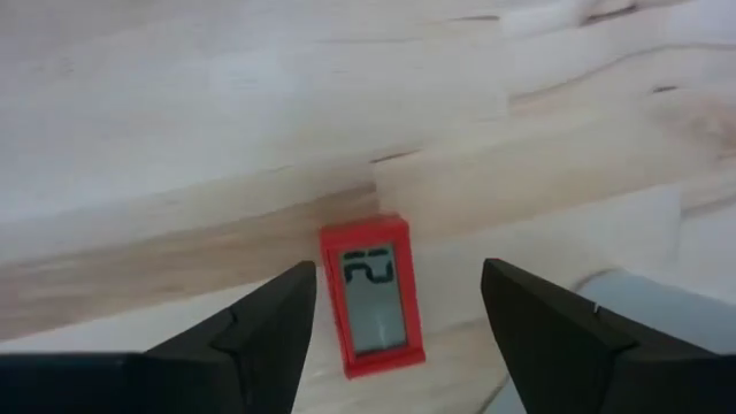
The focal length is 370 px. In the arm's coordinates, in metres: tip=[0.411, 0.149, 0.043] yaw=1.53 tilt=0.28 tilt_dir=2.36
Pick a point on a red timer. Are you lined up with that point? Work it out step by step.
Red timer: at (366, 248)
Where the gripper would land: (380, 248)
Gap right in the picture ~ -0.005 m
Gap up in the picture ~ 0.001 m
Picture right, in the arm's axes = (cos(yaw), sin(yaw)) = (cos(1.53), sin(1.53)) = (0.041, 0.999)
Picture up, in the arm's axes = (-sin(yaw), cos(yaw)) = (-0.999, 0.041)
Move = gap right * picture right + gap up * picture up = -0.005 * (0.041, 0.999) + 0.001 * (-0.999, 0.041) = (-0.001, -0.005) m
Target = tip + move = (0.411, 0.149) + (-0.001, -0.005) = (0.410, 0.144) m
Distance to move = sqrt((-0.001)**2 + (-0.005)**2) = 0.005 m
Lined up (within 0.02 m)? 0.005 < 0.02, so yes
